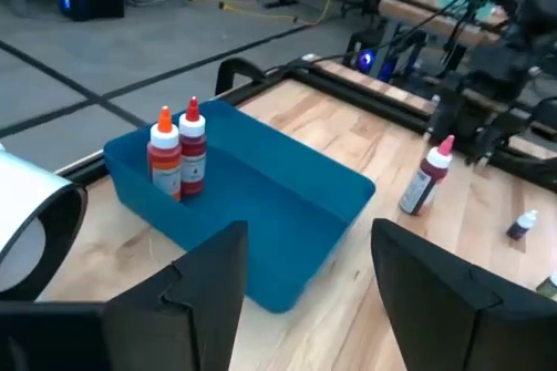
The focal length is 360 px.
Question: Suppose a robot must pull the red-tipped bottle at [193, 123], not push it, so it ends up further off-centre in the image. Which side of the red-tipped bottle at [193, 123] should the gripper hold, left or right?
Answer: left

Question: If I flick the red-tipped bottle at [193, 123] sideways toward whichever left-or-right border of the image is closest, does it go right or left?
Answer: left

